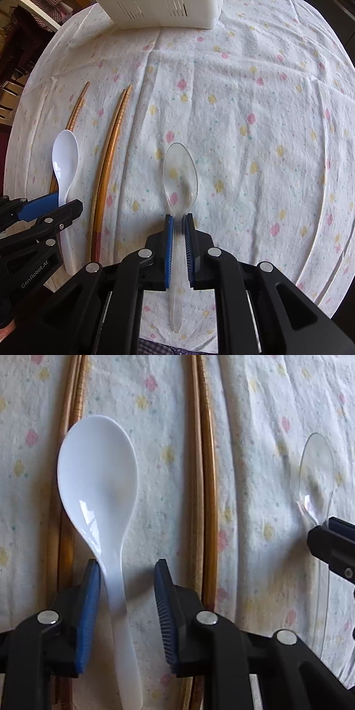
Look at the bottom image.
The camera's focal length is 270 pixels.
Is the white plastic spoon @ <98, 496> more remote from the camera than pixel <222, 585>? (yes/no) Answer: No
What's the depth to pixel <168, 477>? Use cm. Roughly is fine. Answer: Approximately 13 cm
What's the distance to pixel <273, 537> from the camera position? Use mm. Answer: Approximately 146 mm
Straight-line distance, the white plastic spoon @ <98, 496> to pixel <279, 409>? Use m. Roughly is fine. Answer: Approximately 0.12 m
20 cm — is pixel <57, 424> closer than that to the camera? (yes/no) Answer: Yes
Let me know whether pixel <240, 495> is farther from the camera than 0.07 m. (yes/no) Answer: Yes
